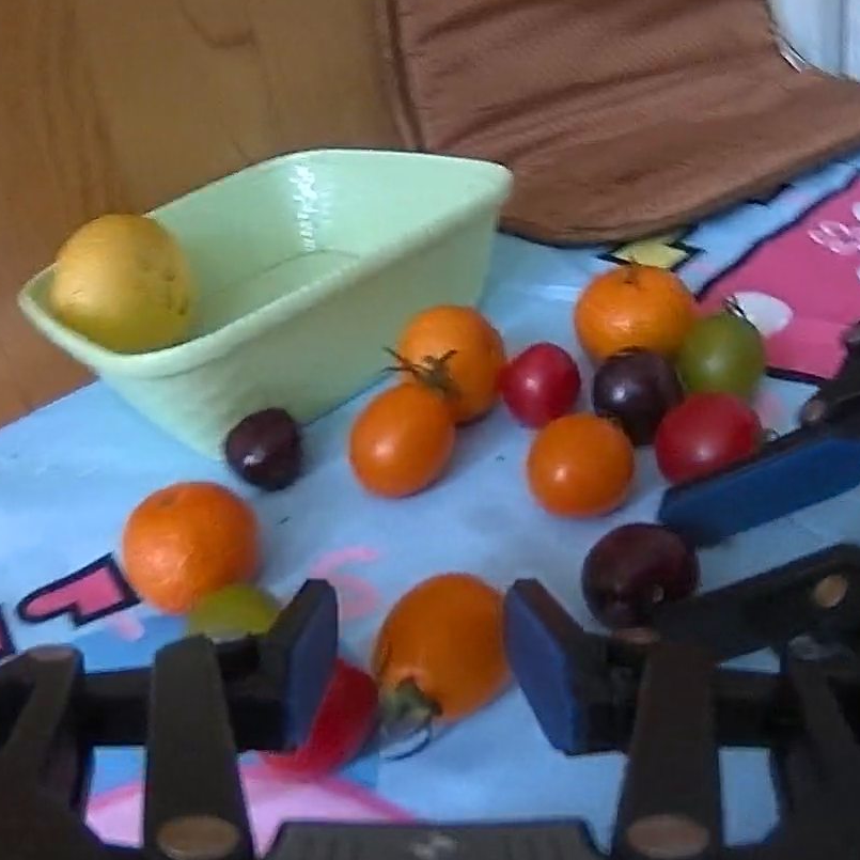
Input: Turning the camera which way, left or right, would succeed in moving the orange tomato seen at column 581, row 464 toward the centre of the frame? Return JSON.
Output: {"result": "right"}
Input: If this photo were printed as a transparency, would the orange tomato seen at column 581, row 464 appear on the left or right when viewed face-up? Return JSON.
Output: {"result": "right"}
